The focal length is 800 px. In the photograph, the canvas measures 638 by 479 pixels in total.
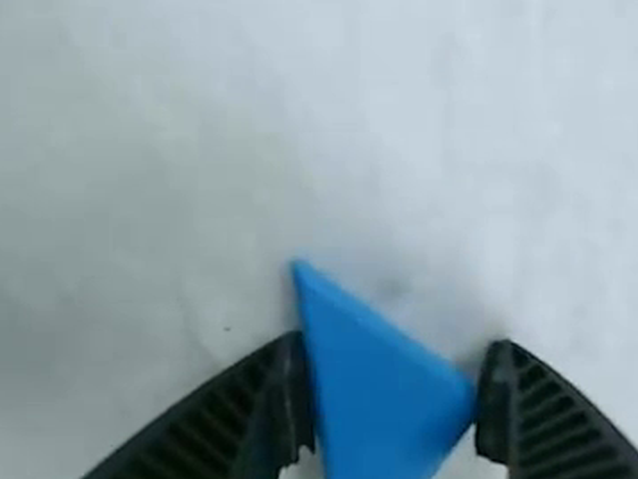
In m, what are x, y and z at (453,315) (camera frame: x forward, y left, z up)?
(0.121, -0.020, -0.012)

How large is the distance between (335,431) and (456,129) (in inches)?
1.87

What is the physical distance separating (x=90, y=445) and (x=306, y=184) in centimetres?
5.6

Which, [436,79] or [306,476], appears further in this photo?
[306,476]

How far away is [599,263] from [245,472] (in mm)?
59

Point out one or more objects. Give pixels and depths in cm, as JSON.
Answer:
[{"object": "blue triangle", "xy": [376, 435], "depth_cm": 11.9}]

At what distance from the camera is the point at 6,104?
0.115 m

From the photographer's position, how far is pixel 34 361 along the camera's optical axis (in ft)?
0.418

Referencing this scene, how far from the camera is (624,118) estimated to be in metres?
0.110

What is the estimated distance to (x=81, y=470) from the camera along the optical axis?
133 millimetres

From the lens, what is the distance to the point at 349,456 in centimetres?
11.9

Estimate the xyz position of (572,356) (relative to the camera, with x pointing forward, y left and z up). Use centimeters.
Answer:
(12.2, -3.9, -1.8)

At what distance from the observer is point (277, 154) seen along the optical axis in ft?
0.377

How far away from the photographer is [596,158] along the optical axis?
0.112 metres

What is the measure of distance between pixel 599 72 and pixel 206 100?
0.178 feet

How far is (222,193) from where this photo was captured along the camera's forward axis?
117 millimetres
